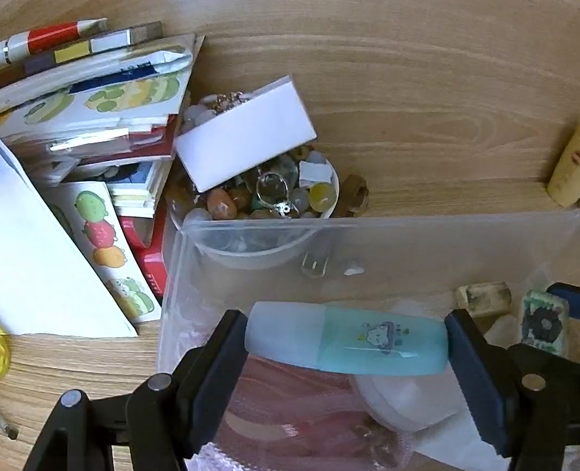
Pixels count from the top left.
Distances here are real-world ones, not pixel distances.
Please estimate how far point (383, 440) lies from point (156, 406). 106 millimeters
Point (383, 440) and point (345, 203): which of them is farther from the lens? Point (345, 203)
what depth is point (538, 282) at 202 millimeters
